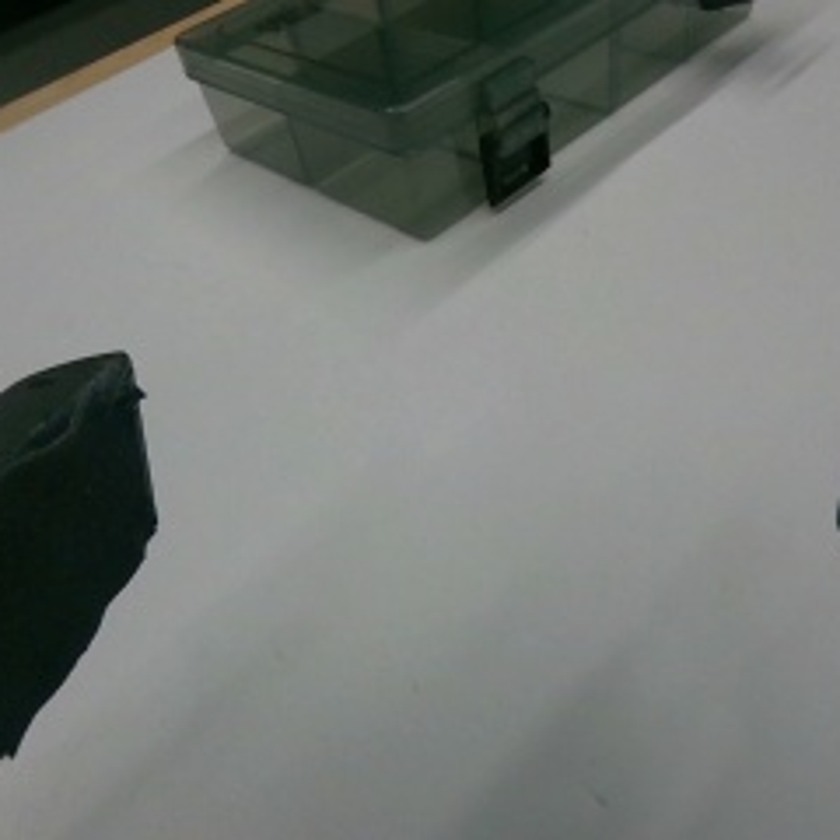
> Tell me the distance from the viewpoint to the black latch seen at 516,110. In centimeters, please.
It's 23.4 centimeters away.
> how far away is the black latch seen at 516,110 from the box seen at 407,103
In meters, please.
roughly 0.038 meters
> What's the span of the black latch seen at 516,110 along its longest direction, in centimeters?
3.9 centimeters, roughly.
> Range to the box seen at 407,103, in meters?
Around 0.216 meters.
